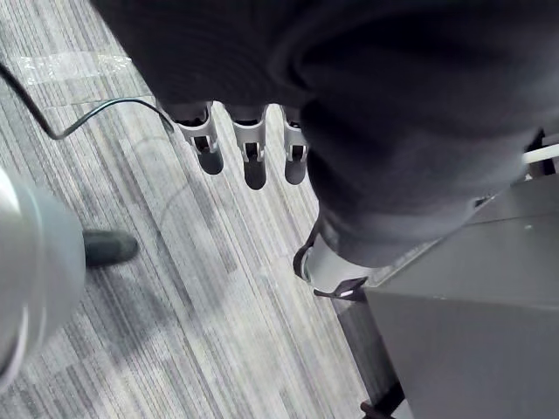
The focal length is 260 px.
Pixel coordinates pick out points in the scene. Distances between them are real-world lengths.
- the spot at pixel column 18, row 74 → the spot at pixel column 369, row 378 length: 1163 mm
- the spot at pixel column 61, row 16 z-depth: 537 mm
- distance camera to the spot at pixel column 18, row 74: 500 mm
- farther object (the spot at pixel column 304, row 209 | the spot at pixel column 398, row 289): the spot at pixel column 304, row 209
- the spot at pixel column 72, row 390 vs the spot at pixel column 508, row 195 farther: the spot at pixel column 508, row 195
